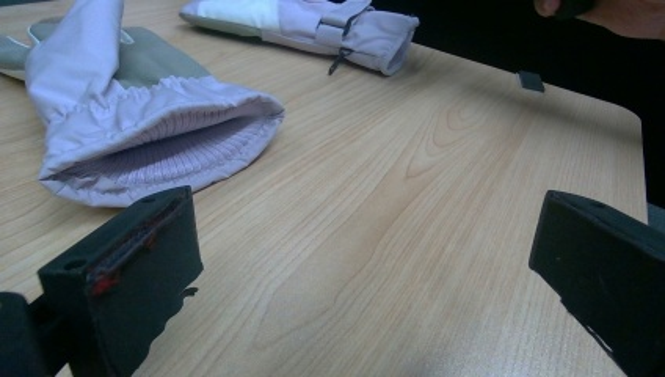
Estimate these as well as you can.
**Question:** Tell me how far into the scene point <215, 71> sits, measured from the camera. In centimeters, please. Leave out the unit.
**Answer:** 29.5

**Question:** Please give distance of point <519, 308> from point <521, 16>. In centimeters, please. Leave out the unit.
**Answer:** 36.6

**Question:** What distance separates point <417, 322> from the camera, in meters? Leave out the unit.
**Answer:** 0.136

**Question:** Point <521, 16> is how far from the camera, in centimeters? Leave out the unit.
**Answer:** 38.2

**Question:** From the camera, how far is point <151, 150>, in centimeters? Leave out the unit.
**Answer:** 17.2

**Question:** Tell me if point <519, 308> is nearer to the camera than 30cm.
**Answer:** yes

